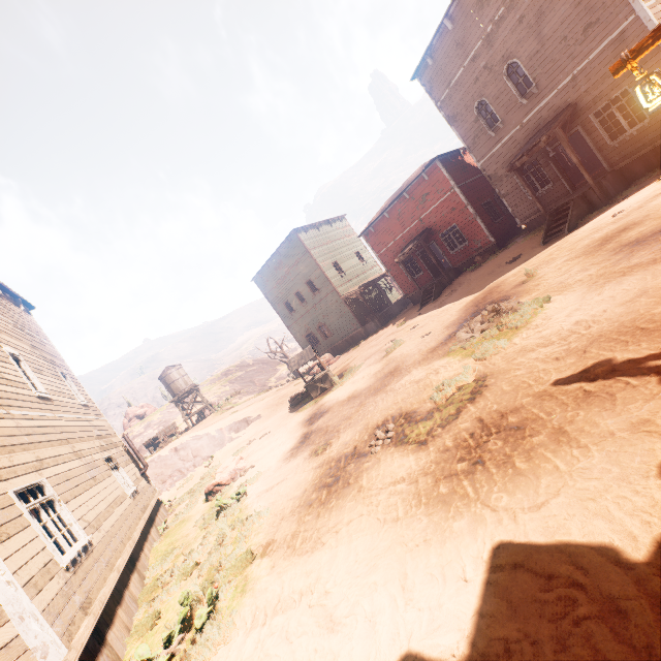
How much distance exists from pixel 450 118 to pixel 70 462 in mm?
22203

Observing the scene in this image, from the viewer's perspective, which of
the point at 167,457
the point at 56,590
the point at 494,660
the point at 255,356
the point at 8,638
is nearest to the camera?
the point at 494,660

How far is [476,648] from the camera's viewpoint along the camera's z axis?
2369mm

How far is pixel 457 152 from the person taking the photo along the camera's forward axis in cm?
2158

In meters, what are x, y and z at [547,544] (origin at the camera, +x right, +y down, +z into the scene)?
(1.79, 1.77, 2.72)

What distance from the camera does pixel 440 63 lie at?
16906 millimetres

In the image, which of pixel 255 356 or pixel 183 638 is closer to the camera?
pixel 183 638

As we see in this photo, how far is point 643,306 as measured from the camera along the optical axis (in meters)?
5.05

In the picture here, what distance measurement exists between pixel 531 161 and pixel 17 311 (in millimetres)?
23536

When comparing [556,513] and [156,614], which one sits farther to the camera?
[156,614]

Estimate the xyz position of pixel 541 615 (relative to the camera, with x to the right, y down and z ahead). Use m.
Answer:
(1.48, 2.00, 2.32)

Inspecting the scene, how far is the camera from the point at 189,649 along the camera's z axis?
440 centimetres

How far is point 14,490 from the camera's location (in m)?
5.48

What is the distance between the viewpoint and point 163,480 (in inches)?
774

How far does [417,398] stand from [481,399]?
83.2 inches

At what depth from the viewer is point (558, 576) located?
8.09 ft

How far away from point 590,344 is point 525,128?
49.7 feet

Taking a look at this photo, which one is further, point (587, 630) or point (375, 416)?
point (375, 416)

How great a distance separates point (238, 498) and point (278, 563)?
434cm

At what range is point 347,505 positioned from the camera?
532 centimetres

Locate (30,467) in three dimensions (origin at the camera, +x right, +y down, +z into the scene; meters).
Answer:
(-5.87, 2.68, 6.46)

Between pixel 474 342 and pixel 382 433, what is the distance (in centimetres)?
343

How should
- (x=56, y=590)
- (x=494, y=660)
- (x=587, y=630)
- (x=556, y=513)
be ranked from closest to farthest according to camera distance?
(x=587, y=630)
(x=494, y=660)
(x=556, y=513)
(x=56, y=590)
